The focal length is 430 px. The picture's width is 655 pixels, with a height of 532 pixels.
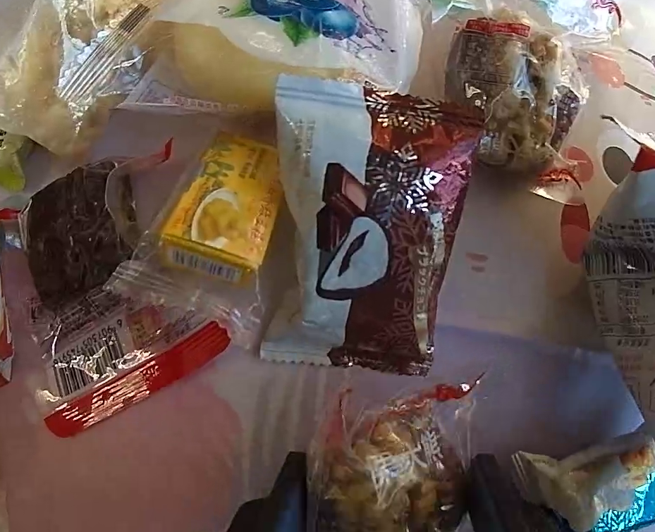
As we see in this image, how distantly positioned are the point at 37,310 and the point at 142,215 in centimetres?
5.6

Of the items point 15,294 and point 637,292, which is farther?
point 15,294

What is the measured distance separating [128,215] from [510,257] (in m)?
0.125

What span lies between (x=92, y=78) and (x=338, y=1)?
0.246 ft

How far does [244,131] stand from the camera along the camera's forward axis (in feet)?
0.401

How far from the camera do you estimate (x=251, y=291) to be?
0.112m

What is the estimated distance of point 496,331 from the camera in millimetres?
135

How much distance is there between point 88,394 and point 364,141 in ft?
0.393

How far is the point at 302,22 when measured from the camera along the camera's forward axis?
108 millimetres

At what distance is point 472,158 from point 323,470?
8.8 cm

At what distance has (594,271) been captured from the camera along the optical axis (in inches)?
4.82

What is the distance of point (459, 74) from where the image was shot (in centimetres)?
12.2

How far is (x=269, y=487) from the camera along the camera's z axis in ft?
0.416

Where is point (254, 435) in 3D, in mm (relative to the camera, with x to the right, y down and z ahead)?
(-24, 53, 129)

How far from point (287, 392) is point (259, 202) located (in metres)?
0.059

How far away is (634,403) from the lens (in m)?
0.132

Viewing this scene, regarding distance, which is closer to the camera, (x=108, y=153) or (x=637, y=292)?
(x=637, y=292)

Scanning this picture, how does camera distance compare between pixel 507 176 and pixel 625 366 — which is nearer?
pixel 625 366

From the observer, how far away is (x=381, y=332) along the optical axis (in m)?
0.119

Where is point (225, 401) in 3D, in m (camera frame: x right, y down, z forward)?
(-0.033, 0.042, 0.131)

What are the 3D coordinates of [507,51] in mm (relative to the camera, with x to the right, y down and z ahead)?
(51, -68, 113)
